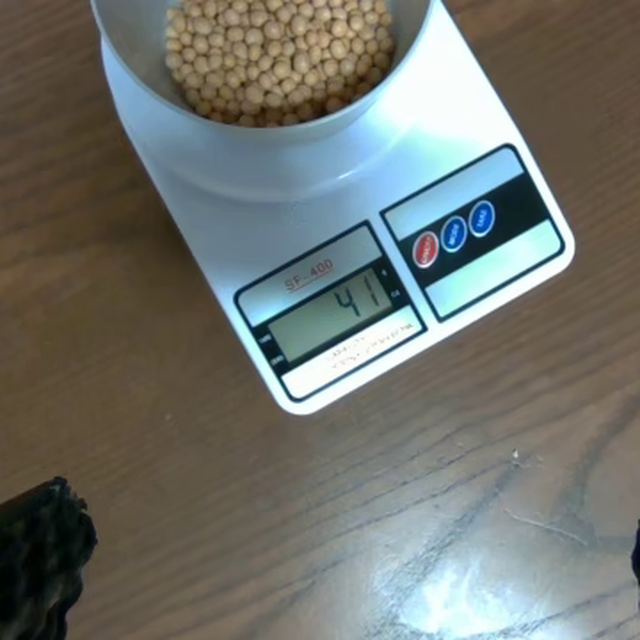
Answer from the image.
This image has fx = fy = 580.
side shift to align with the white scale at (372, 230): 0.1 inches to the right
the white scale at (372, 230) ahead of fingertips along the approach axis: 6.8 inches
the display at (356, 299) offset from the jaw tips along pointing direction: 6.3 inches
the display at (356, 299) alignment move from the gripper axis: 0.2 inches to the left, then 1.2 inches down
